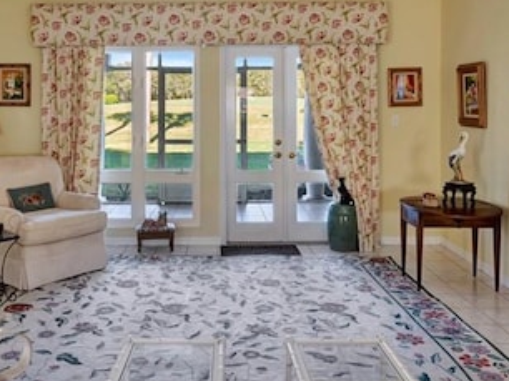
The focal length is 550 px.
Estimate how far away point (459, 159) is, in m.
4.305
